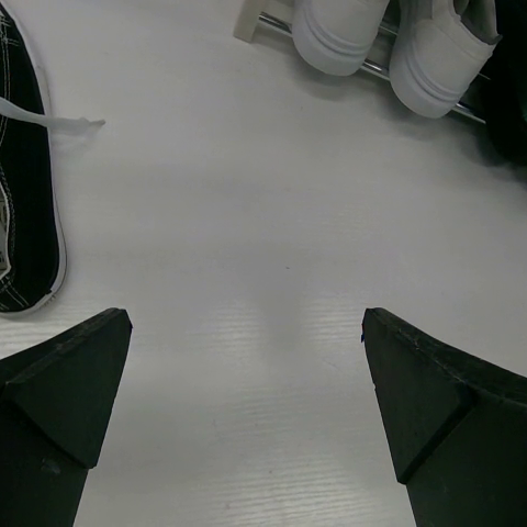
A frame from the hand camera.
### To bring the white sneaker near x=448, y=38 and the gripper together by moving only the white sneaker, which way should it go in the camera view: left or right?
left

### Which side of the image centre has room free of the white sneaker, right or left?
left

